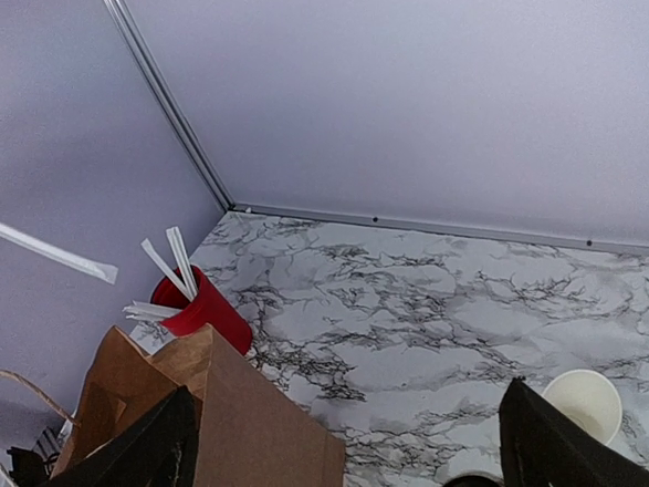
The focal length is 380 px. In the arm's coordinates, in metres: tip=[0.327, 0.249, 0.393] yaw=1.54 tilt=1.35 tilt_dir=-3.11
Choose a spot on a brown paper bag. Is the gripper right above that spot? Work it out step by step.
Brown paper bag: pixel (259, 442)
Spot straight below the gripper: below the image
Gap right in the image ~ -0.117 m
Gap up in the image ~ 0.046 m
Image right, in the arm's axes = (cos(yaw), sin(yaw)) = (cos(1.54), sin(1.54)) = (0.031, 1.000)
Image up, in the arm's axes = (-sin(yaw), cos(yaw)) = (-1.000, 0.031)
Move = gap right * image right + gap up * image up = -0.117 * (0.031, 1.000) + 0.046 * (-1.000, 0.031) = (-0.050, -0.116) m
Target = tip + move = (0.327, 0.249) + (-0.050, -0.116) = (0.277, 0.133) m
Length of the move = sqrt((-0.050)**2 + (-0.116)**2) = 0.126 m
Lined up (within 0.02 m)? 0.126 >= 0.02, so no
